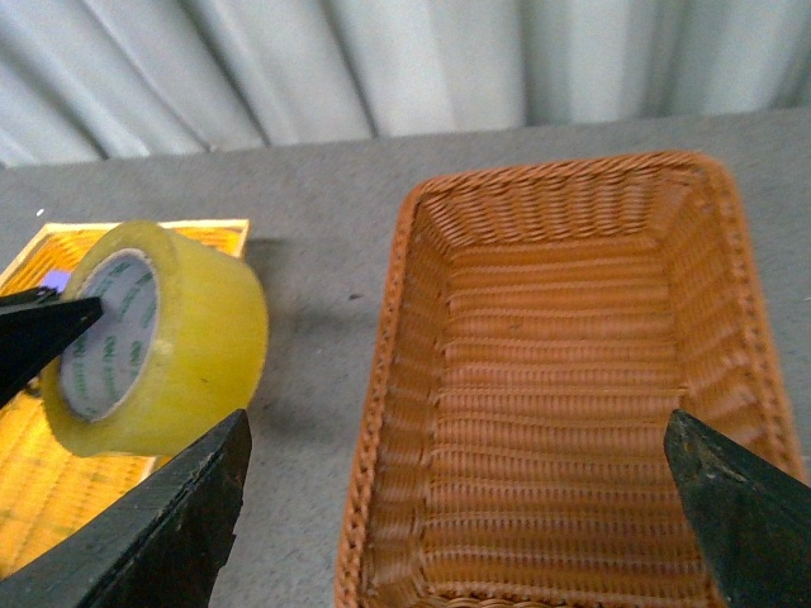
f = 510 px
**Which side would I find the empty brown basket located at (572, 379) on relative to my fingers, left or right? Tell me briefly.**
Should be right.

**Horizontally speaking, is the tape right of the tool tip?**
nope

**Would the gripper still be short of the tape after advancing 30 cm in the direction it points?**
nope

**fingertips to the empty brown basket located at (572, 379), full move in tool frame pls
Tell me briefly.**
Go 11.1 cm right, 15.5 cm down and 21.3 cm forward.

